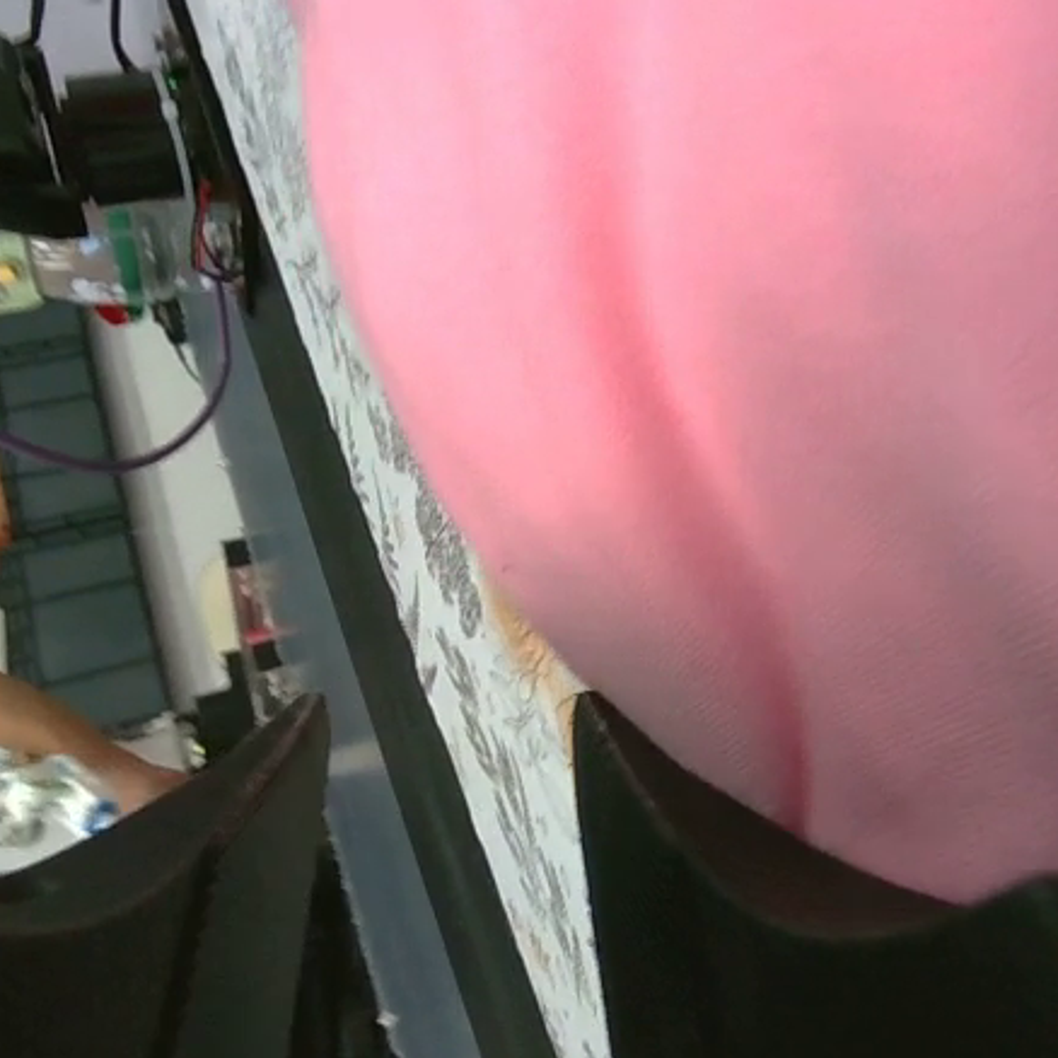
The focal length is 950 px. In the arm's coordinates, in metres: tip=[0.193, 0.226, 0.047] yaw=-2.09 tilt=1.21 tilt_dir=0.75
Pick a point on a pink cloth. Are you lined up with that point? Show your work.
Pink cloth: at (728, 361)
Spot straight below the gripper: (627, 666)
Offset right in the image ~ 0.035 m
Offset up in the image ~ 0.067 m
Image right, in the arm's axes = (cos(yaw), sin(yaw)) = (cos(-2.09), sin(-2.09)) = (-0.496, -0.868)
Image up, in the arm's axes = (-sin(yaw), cos(yaw)) = (0.868, -0.496)
Move = offset right * image right + offset up * image up = 0.035 * (-0.496, -0.868) + 0.067 * (0.868, -0.496) = (0.041, -0.064) m
New position = tip + move = (0.193, 0.226) + (0.041, -0.064) = (0.234, 0.162) m
Distance to move = sqrt(0.041**2 + (-0.064)**2) = 0.076 m
Lined up (within 0.02 m)? 0.076 >= 0.02, so no
